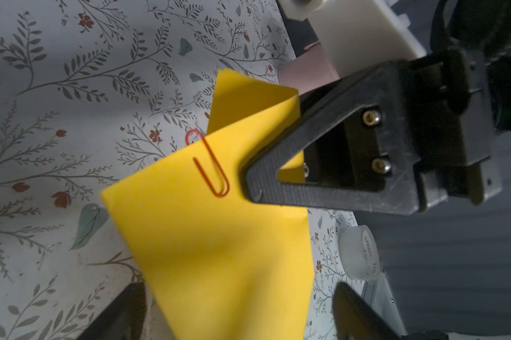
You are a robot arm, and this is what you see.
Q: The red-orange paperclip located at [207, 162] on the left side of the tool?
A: Yes
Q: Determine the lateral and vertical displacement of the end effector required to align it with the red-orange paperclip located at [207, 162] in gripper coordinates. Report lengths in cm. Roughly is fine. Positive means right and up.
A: [-1, 4]
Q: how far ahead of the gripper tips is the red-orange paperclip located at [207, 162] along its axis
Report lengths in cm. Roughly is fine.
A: 2
